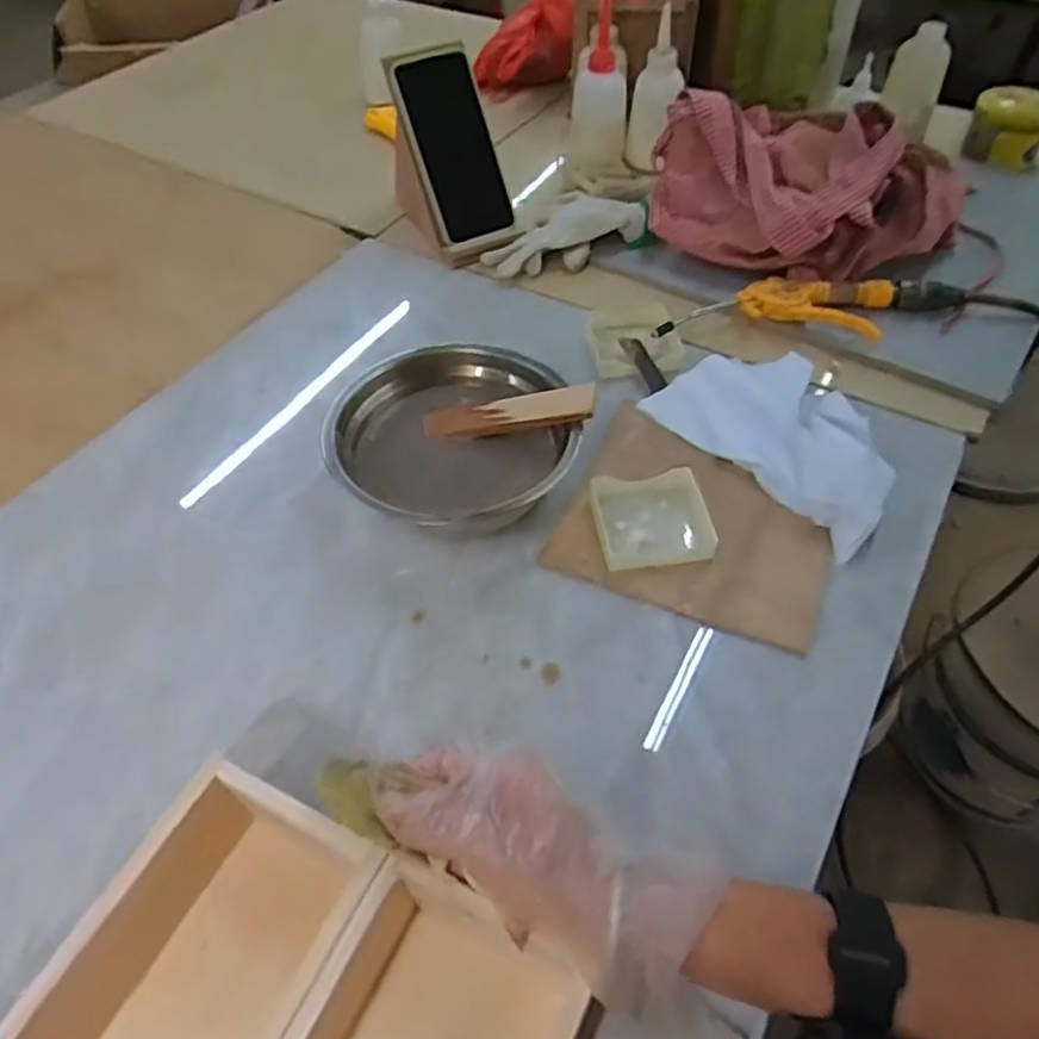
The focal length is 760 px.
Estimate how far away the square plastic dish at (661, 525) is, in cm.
52.3
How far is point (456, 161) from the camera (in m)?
0.725
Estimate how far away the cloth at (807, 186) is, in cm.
71.2
